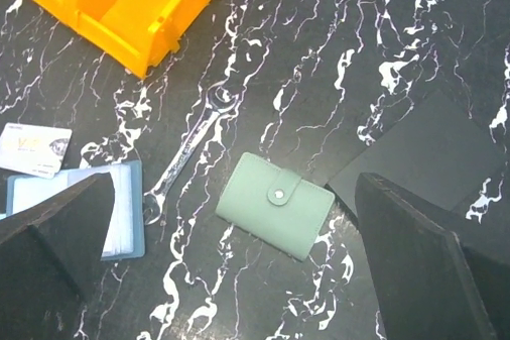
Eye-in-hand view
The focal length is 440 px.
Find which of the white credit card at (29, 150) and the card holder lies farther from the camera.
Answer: The white credit card.
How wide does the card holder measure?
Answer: 10.3 centimeters.
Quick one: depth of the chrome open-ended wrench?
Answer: 50.9 centimeters.
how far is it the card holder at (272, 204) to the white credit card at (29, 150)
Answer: 29.3 centimeters.
